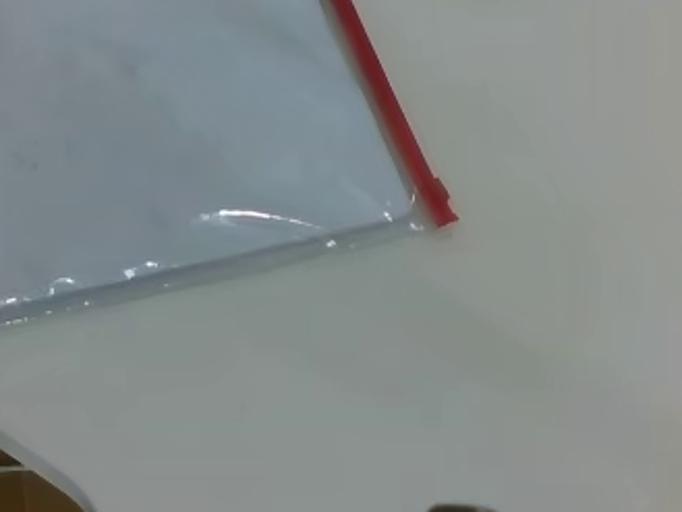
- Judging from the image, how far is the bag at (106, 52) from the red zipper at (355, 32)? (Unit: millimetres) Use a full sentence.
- The real-world distance between the bag at (106, 52) and the red zipper at (355, 32) is approximately 122 mm.
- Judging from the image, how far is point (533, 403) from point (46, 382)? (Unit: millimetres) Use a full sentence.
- The real-world distance between point (533, 403) and point (46, 382) is approximately 200 mm.
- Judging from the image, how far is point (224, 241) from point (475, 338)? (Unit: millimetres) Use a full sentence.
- The real-world distance between point (224, 241) and point (475, 338) is approximately 116 mm.
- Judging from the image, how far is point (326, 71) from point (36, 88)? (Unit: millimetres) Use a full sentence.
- The real-world distance between point (326, 71) and point (36, 88) is approximately 138 mm.
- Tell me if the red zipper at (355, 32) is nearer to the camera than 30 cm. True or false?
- false
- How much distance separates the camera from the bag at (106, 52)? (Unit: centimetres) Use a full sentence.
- Relative to the camera, the bag at (106, 52) sits at a depth of 59.5 cm.
